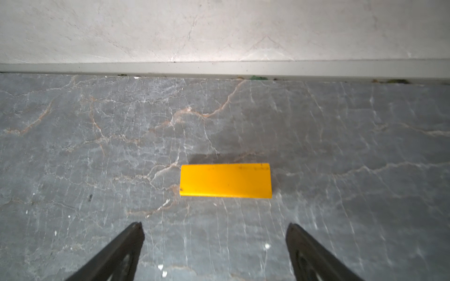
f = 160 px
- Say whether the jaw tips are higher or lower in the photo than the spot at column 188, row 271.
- The jaw tips are higher in the photo.
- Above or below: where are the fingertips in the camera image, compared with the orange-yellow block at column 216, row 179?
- In the camera image, the fingertips are below the orange-yellow block at column 216, row 179.
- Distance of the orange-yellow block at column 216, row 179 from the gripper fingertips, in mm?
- About 59mm straight-line.
